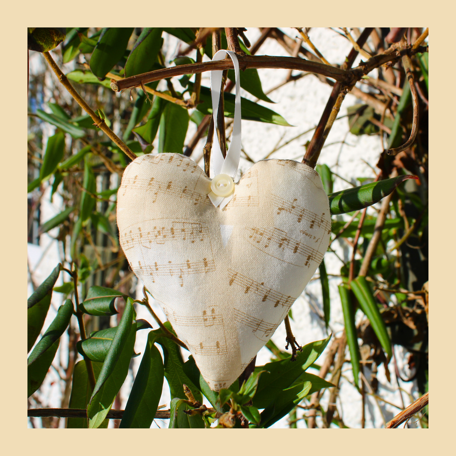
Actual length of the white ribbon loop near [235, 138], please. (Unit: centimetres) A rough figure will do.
8 centimetres

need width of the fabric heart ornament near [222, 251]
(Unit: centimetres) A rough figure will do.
10 centimetres

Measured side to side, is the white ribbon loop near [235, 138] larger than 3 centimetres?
no

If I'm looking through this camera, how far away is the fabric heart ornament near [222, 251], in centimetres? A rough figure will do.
26 centimetres

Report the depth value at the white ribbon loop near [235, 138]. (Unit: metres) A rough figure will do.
0.27 metres

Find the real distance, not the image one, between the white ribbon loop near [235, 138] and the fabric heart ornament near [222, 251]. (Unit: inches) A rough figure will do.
2 inches

